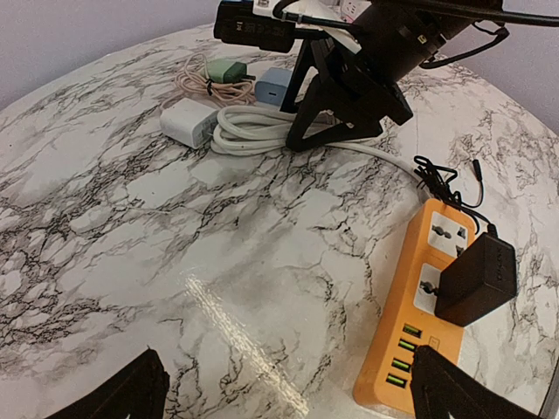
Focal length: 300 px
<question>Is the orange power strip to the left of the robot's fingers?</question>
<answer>Nope</answer>
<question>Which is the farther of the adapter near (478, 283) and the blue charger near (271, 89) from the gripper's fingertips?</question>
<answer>blue charger</answer>
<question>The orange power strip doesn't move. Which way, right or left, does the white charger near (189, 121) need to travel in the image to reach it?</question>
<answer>right</answer>
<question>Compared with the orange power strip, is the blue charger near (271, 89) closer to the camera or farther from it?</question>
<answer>farther</answer>
